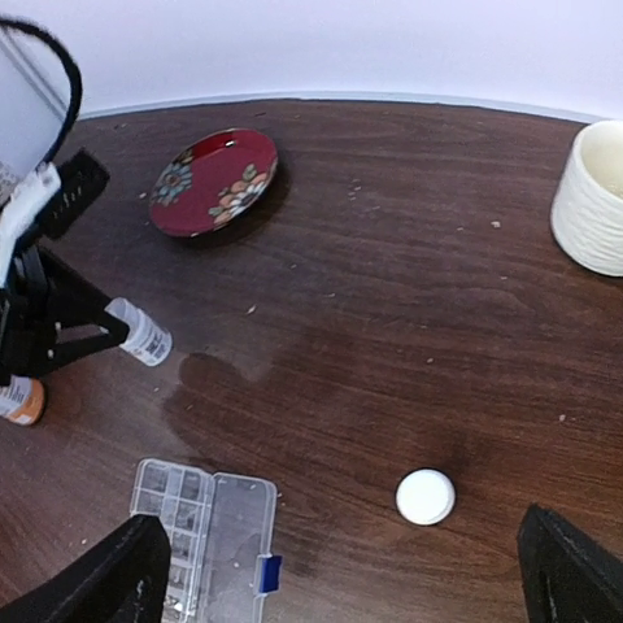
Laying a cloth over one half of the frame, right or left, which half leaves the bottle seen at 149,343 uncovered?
right
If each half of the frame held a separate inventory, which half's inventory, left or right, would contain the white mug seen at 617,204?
right
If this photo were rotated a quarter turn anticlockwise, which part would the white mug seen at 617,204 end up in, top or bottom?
top
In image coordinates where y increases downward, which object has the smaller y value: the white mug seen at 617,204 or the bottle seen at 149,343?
the white mug
